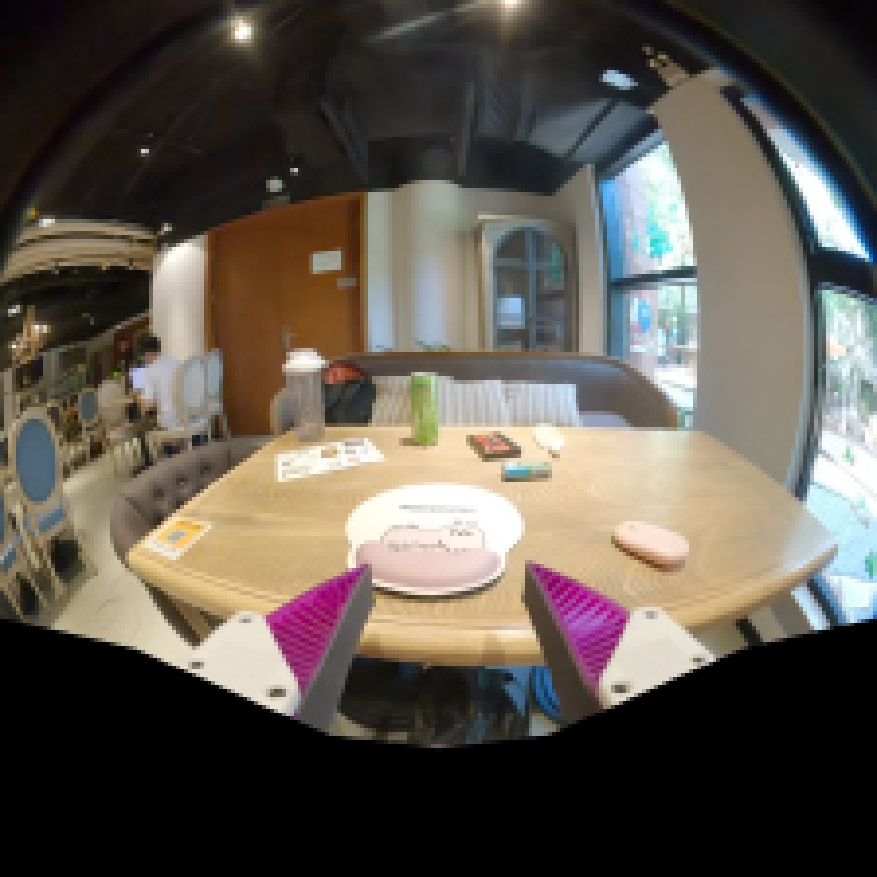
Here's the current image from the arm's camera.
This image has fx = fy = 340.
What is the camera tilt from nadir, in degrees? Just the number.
70

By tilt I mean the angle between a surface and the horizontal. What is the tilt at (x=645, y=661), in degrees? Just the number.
18

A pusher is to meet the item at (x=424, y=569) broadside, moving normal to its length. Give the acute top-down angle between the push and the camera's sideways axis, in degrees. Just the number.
90

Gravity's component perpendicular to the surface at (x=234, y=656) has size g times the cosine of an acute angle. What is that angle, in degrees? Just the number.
17

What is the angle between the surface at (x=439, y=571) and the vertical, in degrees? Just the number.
82

